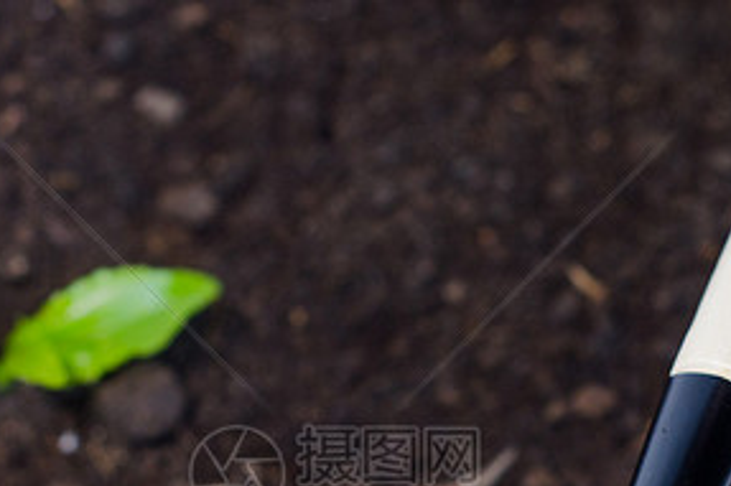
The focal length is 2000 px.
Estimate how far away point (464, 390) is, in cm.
34.7
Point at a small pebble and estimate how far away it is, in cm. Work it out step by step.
Pixel: (141, 400)
Edges: (98, 408), (184, 398)
Size in the image = √((184 − 98)² + (408 − 398)²) = 87 px
Real size ≈ 1.5 cm
Distance from the camera = focal length × real size ÷ size in the image = 2000 × 1.5 ÷ 87 = 34.5 cm
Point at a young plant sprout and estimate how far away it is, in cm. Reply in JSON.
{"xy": [47, 334], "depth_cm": 33.9}
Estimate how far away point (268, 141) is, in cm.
37.1
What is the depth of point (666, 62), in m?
0.378
